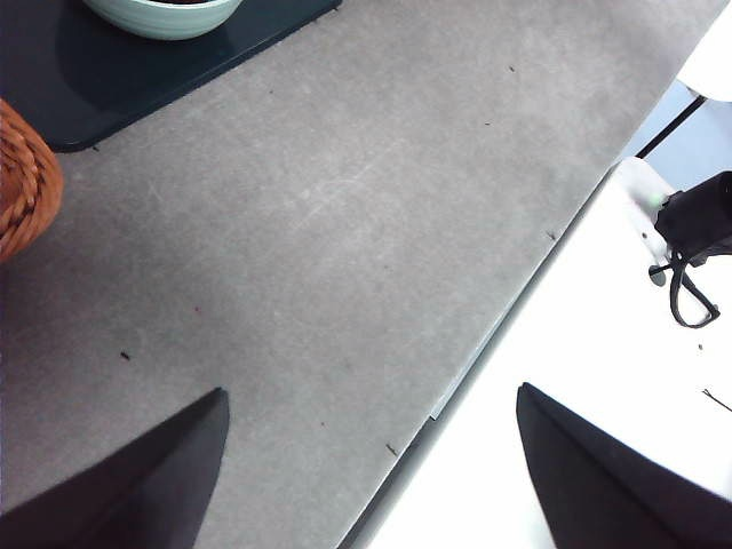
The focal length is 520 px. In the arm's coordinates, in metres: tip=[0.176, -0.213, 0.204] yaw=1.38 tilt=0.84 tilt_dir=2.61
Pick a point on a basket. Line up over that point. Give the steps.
Basket: at (31, 180)
Spot straight below the gripper: (260, 461)
Gap right in the picture ≈ -0.117 m
Gap up in the picture ≈ 0.106 m
Picture right, in the arm's axes = (cos(yaw), sin(yaw)) = (cos(1.38), sin(1.38)) = (0.190, 0.982)
Picture up, in the arm's axes = (-sin(yaw), cos(yaw)) = (-0.982, 0.190)
Move = gap right × picture right + gap up × picture up = -0.117 × (0.190, 0.982) + 0.106 × (-0.982, 0.190) = (-0.126, -0.095) m
New position = tip + move = (0.176, -0.213) + (-0.126, -0.095) = (0.050, -0.308) m
Length of the move = √((-0.126)² + (-0.095)²) = 0.158 m
Lined up before the move (within 0.02 m)? 0.158 ≥ 0.02, so no
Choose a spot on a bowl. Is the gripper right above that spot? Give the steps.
Bowl: at (143, 17)
Spot straight below the gripper: (260, 461)
Gap right in the picture ≈ -0.093 m
Gap up in the picture ≈ 0.230 m
Picture right, in the arm's axes = (cos(yaw), sin(yaw)) = (cos(1.38), sin(1.38)) = (0.190, 0.982)
Picture up, in the arm's axes = (-sin(yaw), cos(yaw)) = (-0.982, 0.190)
Move = gap right × picture right + gap up × picture up = -0.093 × (0.190, 0.982) + 0.230 × (-0.982, 0.190) = (-0.244, -0.048) m
New position = tip + move = (0.176, -0.213) + (-0.244, -0.048) = (-0.068, -0.261) m
Length of the move = √((-0.244)² + (-0.048)²) = 0.249 m
Lined up (within 0.02 m)? 0.249 ≥ 0.02, so no
